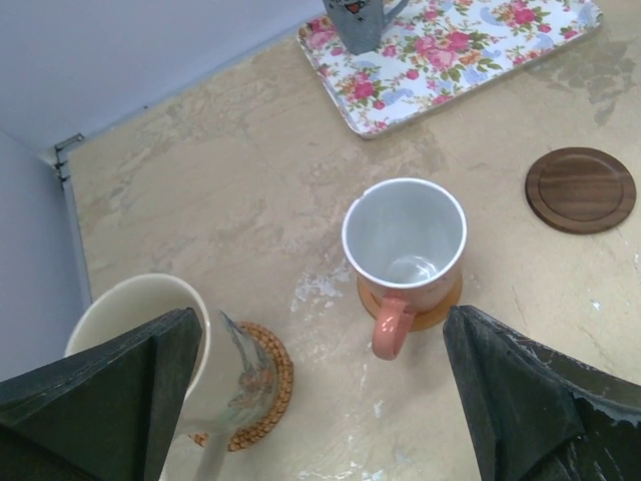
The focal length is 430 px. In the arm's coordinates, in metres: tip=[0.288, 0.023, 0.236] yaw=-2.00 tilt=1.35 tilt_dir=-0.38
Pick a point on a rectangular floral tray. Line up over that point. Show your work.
Rectangular floral tray: at (456, 42)
Spot straight below the gripper: (401, 411)
Gap right in the image ≈ 0.090 m
Gap up in the image ≈ 0.391 m
Image right, in the arm's axes = (cos(yaw), sin(yaw)) = (cos(-2.00), sin(-2.00)) = (-0.416, -0.909)
Image up, in the arm's axes = (-sin(yaw), cos(yaw)) = (0.909, -0.416)
Move = gap right * image right + gap up * image up = 0.090 * (-0.416, -0.909) + 0.391 * (0.909, -0.416) = (0.318, -0.244) m
Goal = tip + move = (0.288, 0.023) + (0.318, -0.244) = (0.606, -0.221) m
Length of the move = sqrt(0.318^2 + (-0.244)^2) = 0.401 m
Lined up before the move (within 0.02 m)? 0.401 >= 0.02, so no
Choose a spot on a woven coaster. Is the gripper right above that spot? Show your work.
Woven coaster: at (246, 436)
Spot straight below the gripper: (401, 411)
Gap right in the image ≈ -0.126 m
Gap up in the image ≈ -0.016 m
Image right, in the arm's axes = (cos(yaw), sin(yaw)) = (cos(-2.00), sin(-2.00)) = (-0.416, -0.909)
Image up, in the arm's axes = (-sin(yaw), cos(yaw)) = (0.909, -0.416)
Move = gap right * image right + gap up * image up = -0.126 * (-0.416, -0.909) + (-0.016) * (0.909, -0.416) = (0.038, 0.121) m
Goal = tip + move = (0.288, 0.023) + (0.038, 0.121) = (0.326, 0.144) m
Length of the move = sqrt(0.038^2 + 0.121^2) = 0.127 m
Lined up (within 0.02 m)? 0.127 >= 0.02, so no
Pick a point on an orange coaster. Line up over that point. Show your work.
Orange coaster: at (426, 320)
Spot straight below the gripper: (401, 411)
Gap right in the image ≈ 0.027 m
Gap up in the image ≈ 0.069 m
Image right, in the arm's axes = (cos(yaw), sin(yaw)) = (cos(-2.00), sin(-2.00)) = (-0.416, -0.909)
Image up, in the arm's axes = (-sin(yaw), cos(yaw)) = (0.909, -0.416)
Move = gap right * image right + gap up * image up = 0.027 * (-0.416, -0.909) + 0.069 * (0.909, -0.416) = (0.051, -0.053) m
Goal = tip + move = (0.288, 0.023) + (0.051, -0.053) = (0.339, -0.030) m
Length of the move = sqrt(0.051^2 + (-0.053)^2) = 0.074 m
Lined up before the move (within 0.02 m)? 0.074 >= 0.02, so no
